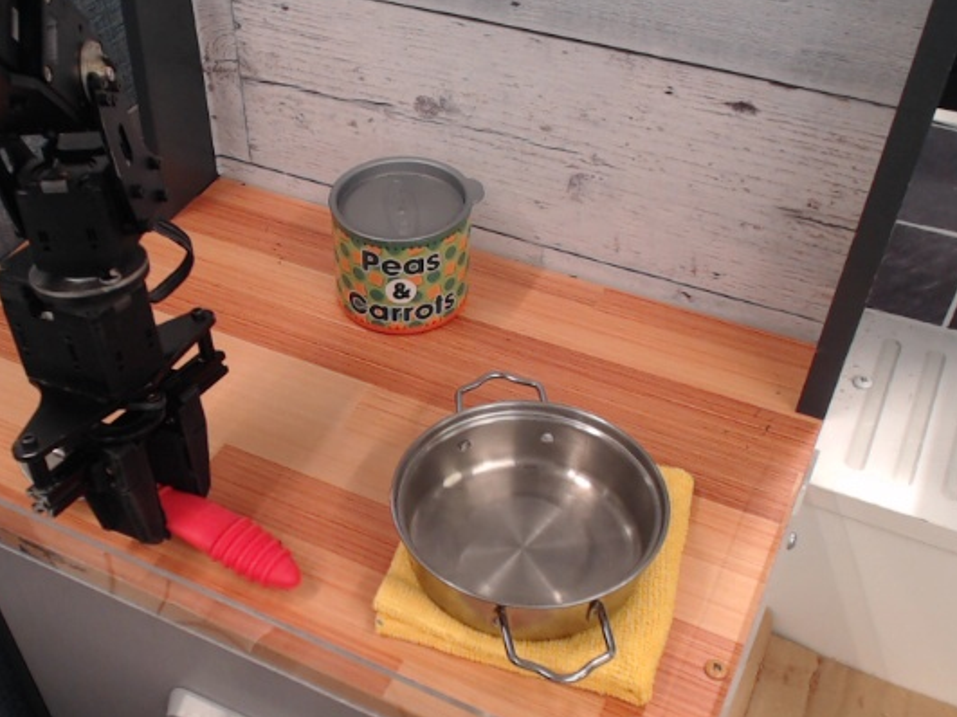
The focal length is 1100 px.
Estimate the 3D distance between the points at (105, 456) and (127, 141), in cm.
10.8
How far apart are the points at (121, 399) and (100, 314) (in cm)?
3.4
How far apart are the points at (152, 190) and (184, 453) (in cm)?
10.6
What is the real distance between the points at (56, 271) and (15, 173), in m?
0.04
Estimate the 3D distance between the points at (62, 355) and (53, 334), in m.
0.009
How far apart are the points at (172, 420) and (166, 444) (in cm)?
1.4
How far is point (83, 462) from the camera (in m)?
0.39
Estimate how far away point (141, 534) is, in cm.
41.0
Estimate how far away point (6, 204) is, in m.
0.36
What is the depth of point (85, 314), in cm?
36.7
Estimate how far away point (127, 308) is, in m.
0.38
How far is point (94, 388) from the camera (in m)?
0.39
